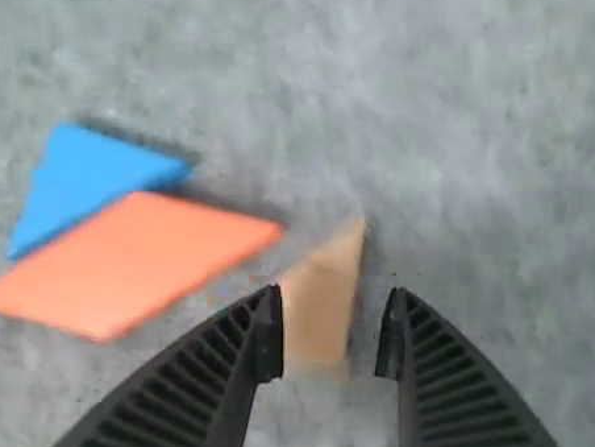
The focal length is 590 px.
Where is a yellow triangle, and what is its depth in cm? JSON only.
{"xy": [319, 285], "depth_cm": 13.7}
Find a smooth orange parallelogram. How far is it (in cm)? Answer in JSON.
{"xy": [115, 270], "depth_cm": 13.8}
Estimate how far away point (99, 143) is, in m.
0.146
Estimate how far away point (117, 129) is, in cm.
15.0
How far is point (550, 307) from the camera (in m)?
0.131
